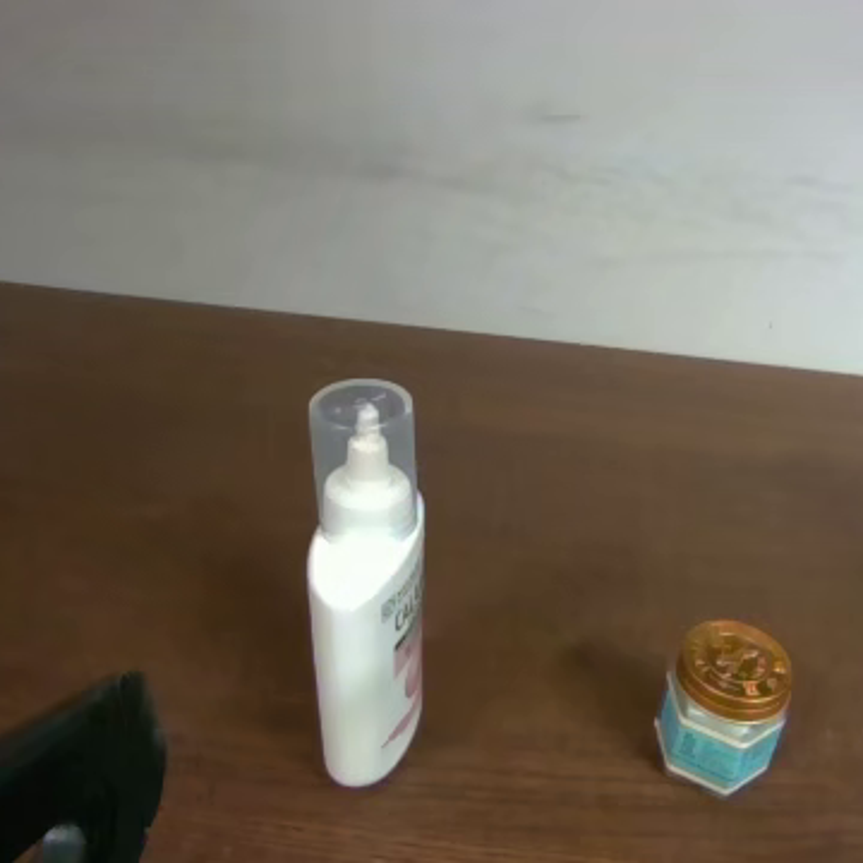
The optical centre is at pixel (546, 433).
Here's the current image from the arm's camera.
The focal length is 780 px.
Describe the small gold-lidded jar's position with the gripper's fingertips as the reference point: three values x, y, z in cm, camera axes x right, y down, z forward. (6.0, 6.4, 16.8)
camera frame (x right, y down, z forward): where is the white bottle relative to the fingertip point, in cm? (-5.1, -0.3, 13.1)
